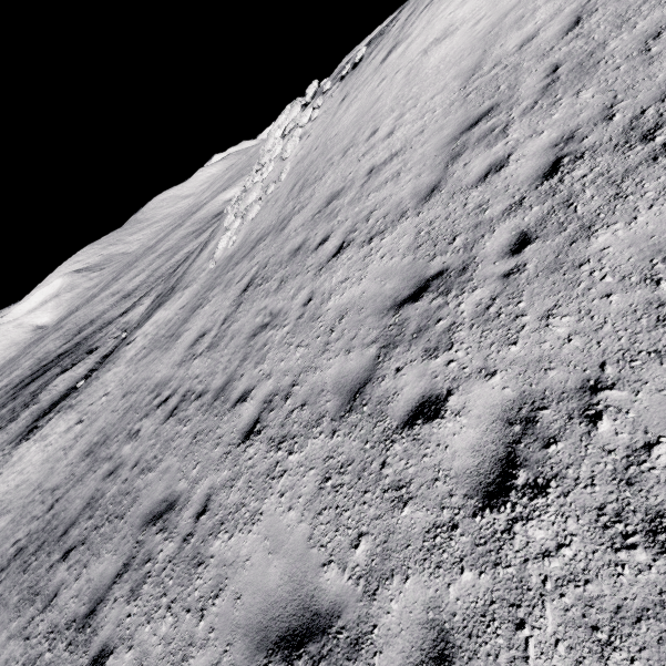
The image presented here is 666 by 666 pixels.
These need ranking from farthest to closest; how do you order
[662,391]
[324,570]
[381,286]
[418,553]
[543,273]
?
[381,286] → [543,273] → [324,570] → [418,553] → [662,391]

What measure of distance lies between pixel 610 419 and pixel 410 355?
2.14 metres

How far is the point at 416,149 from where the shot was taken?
8003 mm

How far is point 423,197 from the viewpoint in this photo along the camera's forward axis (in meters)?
6.57

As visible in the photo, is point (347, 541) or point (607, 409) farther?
point (347, 541)

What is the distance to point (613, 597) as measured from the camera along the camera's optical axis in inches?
83.8

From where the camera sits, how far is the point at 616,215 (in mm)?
3657

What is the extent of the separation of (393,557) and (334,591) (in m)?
0.71

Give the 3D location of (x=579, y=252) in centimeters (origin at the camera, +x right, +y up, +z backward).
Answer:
(256, 84, -370)

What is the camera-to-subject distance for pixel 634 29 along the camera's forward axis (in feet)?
17.4

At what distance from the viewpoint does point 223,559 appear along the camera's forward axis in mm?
4575

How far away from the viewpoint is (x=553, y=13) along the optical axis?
7.31 metres

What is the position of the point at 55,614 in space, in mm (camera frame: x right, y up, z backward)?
(-5259, -5335, -6702)

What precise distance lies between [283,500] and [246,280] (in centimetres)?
793

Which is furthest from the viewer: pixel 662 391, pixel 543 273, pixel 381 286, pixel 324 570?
pixel 381 286

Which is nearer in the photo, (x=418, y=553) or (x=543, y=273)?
(x=418, y=553)

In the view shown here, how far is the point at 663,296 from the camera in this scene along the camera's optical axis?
292 cm

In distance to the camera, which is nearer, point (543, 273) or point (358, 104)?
point (543, 273)

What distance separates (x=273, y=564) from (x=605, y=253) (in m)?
4.78

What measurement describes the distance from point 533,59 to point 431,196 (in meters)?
3.46

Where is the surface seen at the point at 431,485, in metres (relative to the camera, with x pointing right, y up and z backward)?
(0.91, -1.41, -3.29)

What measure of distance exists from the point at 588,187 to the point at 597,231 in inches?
30.7

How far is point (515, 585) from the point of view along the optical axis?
246cm
